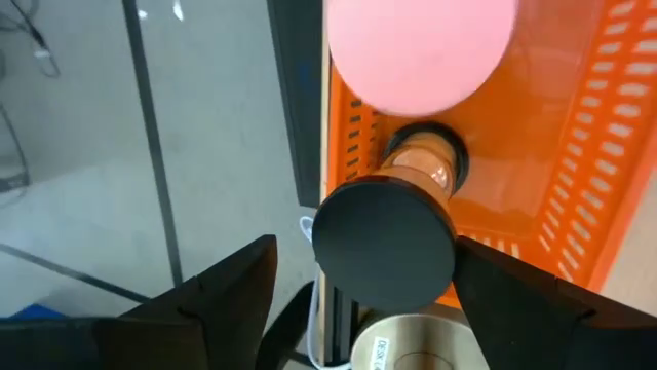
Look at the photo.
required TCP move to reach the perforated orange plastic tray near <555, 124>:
Right by 9.3 cm, up by 3.1 cm, forward by 5.6 cm.
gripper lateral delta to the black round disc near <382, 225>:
Right by 0.3 cm.
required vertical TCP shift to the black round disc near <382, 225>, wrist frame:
Up by 1.6 cm.
